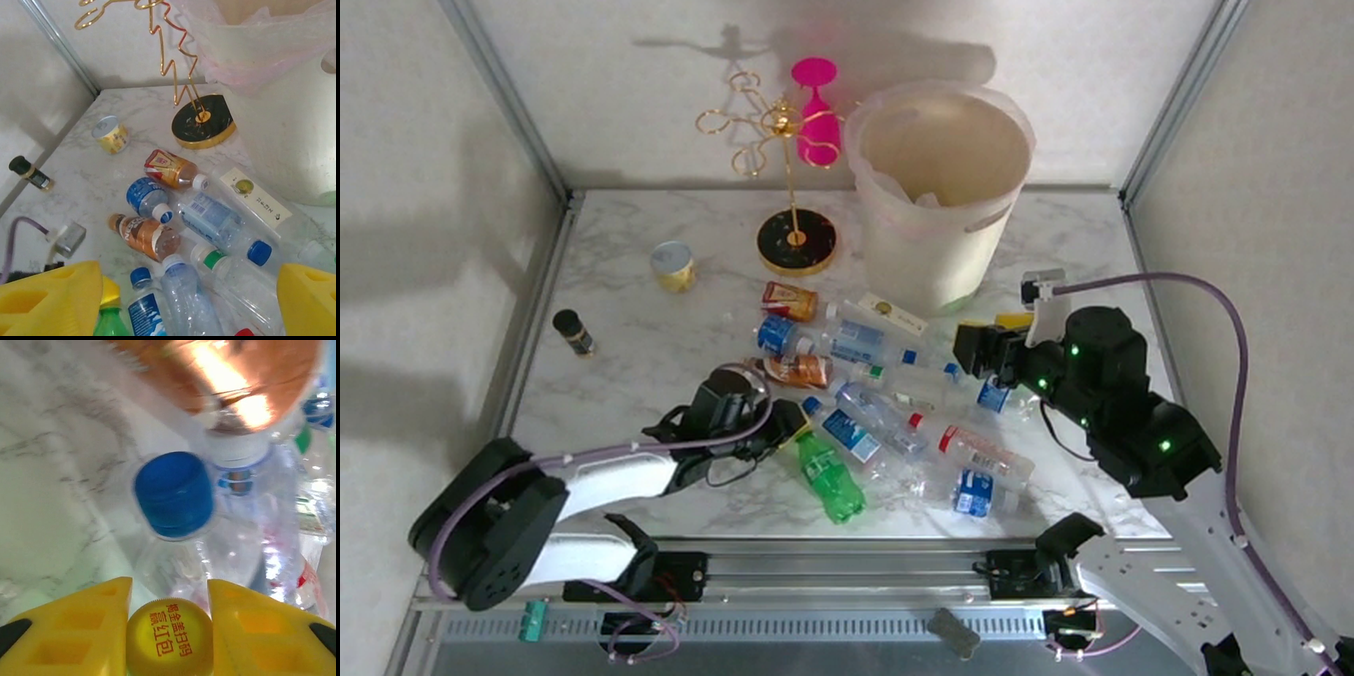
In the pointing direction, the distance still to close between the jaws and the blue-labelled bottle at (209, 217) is 27.2 centimetres.
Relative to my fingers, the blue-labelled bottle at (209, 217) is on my right.
